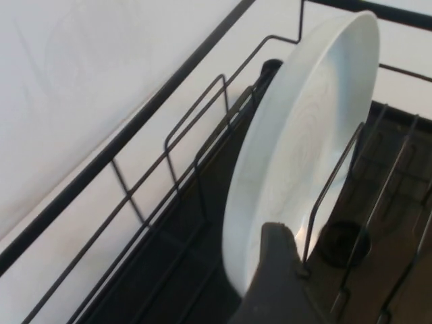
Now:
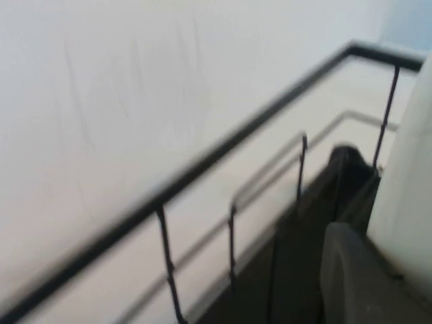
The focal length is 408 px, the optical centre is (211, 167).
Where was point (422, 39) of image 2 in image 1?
out of view
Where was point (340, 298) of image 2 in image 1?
on the gripper
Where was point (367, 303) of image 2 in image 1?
on the gripper
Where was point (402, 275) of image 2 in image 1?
on the gripper
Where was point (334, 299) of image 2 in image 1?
on the gripper
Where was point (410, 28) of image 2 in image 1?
out of view
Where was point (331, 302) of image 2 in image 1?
on the gripper
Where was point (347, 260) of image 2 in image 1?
on the gripper
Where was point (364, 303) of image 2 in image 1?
on the gripper
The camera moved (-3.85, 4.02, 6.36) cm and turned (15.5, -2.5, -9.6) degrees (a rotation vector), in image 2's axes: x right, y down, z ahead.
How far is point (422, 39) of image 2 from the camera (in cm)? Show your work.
In image 1: out of view, so can't triangulate
Depth by eye ≈ 64.9 cm
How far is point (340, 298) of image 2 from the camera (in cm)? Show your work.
In image 1: it moves with the camera, so can't triangulate
Depth by eye ≈ 7.7 cm
